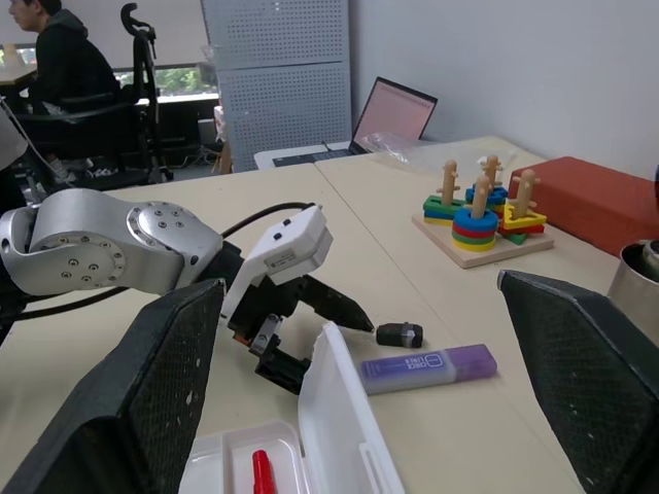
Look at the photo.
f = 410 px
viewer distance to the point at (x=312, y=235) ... 235mm
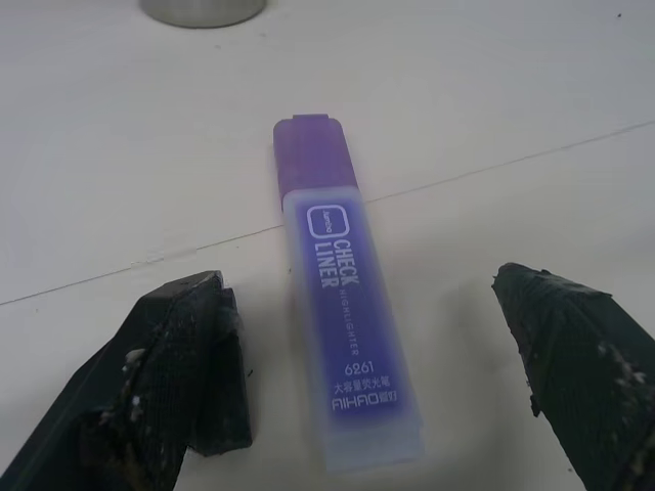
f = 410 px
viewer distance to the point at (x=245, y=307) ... 119mm
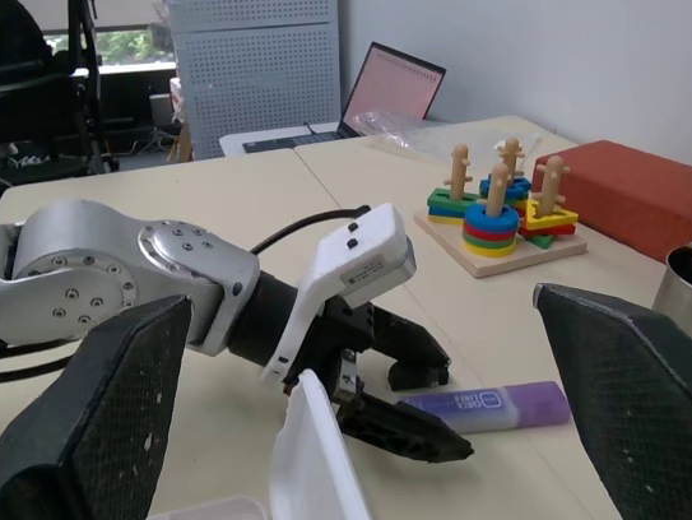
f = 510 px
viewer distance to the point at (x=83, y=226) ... 223mm
